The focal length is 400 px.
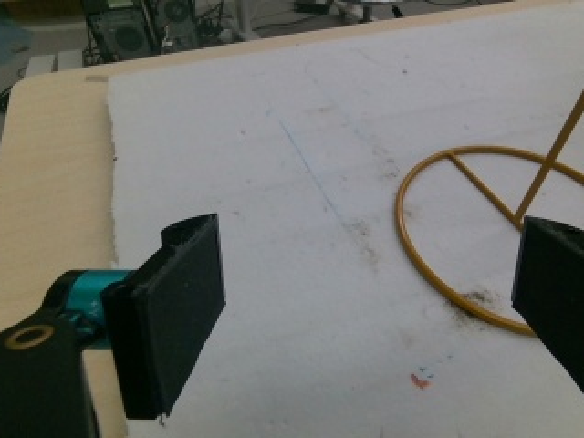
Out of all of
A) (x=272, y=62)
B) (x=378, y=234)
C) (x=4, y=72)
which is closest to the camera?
(x=378, y=234)

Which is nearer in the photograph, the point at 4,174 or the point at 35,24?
the point at 4,174

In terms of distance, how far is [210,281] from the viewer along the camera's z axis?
0.094 m

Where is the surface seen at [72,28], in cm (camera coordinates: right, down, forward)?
(-115.0, -100.5, 217.6)

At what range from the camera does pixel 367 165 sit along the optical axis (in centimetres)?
29.5

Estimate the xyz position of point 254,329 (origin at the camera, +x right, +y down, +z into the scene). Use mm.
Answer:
(-19, 57, 207)

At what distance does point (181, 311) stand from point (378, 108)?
1.023 feet

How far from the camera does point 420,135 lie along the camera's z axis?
1.046ft

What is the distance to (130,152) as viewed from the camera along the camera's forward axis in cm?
31.7

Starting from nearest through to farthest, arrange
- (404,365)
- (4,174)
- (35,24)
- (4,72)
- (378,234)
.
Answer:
(404,365), (378,234), (4,174), (4,72), (35,24)

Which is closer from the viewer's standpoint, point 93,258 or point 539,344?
point 539,344

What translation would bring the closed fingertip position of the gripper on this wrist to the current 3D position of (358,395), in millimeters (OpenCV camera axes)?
(10, 75, 69)

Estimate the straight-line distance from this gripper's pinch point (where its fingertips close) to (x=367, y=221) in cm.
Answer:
14.7

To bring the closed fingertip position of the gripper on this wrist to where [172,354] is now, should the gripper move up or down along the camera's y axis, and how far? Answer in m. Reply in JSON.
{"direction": "down", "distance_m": 0.019}

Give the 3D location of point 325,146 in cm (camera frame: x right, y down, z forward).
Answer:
(2.7, -5.7, 31.3)

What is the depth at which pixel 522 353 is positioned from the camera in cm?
18.8

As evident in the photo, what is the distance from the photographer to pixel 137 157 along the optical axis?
312 mm

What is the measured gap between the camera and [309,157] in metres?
0.304

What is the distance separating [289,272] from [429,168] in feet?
0.457

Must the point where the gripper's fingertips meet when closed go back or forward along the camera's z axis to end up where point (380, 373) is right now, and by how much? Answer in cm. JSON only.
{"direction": "forward", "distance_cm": 7.6}

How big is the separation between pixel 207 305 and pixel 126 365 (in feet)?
0.078

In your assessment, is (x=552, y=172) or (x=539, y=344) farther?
(x=552, y=172)

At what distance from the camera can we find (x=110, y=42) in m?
1.331

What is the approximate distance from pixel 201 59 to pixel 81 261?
274mm

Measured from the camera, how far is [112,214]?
27.0cm

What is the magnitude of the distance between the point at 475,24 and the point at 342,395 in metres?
0.500

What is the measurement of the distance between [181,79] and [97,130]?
0.092 m
